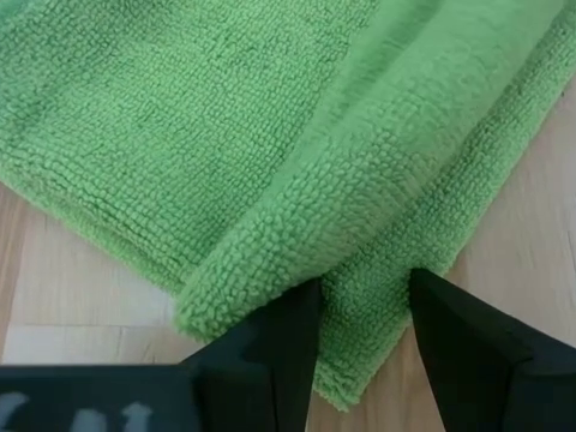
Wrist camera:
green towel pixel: (x=358, y=259)
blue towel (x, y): not found
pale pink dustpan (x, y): no pale pink dustpan visible
